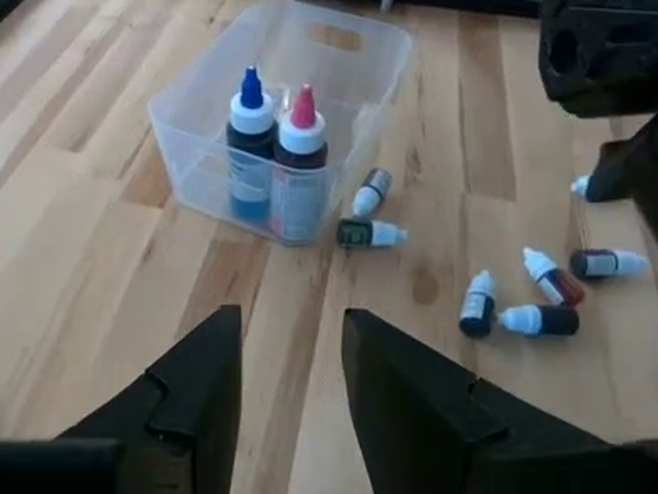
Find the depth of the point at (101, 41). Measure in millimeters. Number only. 546
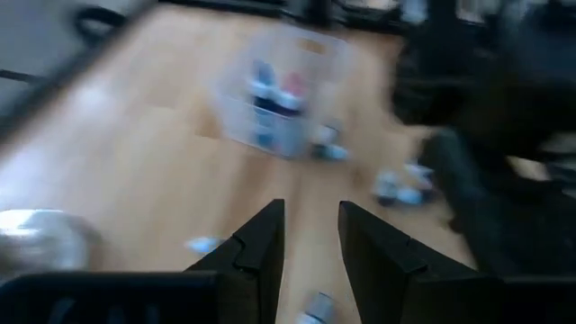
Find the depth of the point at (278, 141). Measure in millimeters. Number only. 367
